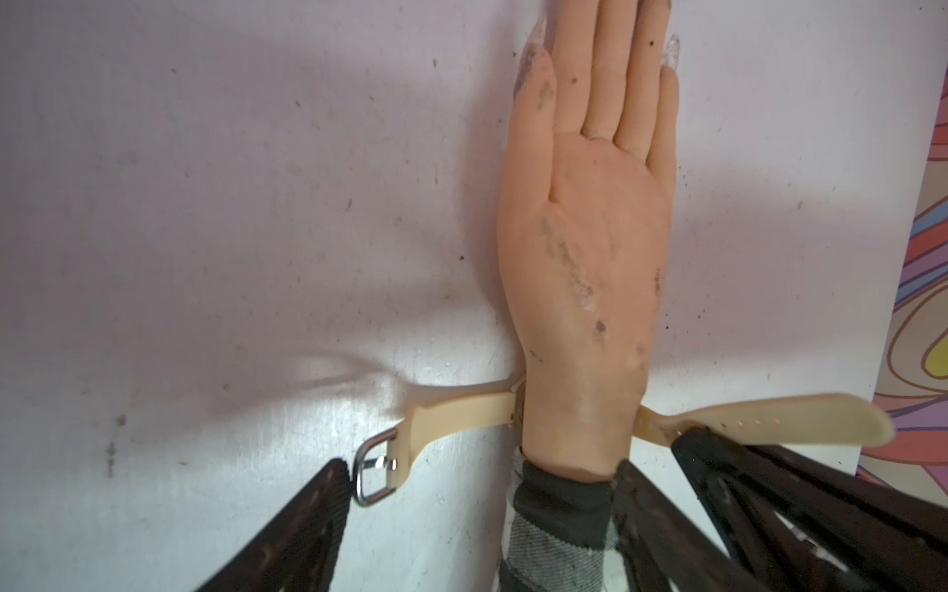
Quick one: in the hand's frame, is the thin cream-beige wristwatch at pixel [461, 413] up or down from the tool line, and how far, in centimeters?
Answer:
It's 2.1 centimeters down in the gripper's frame.
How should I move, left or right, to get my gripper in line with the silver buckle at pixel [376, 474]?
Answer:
From what I can see, left.
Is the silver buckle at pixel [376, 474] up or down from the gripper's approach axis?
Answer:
Shift down.
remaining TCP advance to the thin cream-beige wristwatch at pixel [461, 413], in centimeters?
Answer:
Something like 4.4 centimeters.
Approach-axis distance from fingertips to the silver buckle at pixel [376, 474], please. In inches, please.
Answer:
That'd be 1.0 inches.
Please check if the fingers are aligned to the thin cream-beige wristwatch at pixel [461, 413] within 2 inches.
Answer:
yes
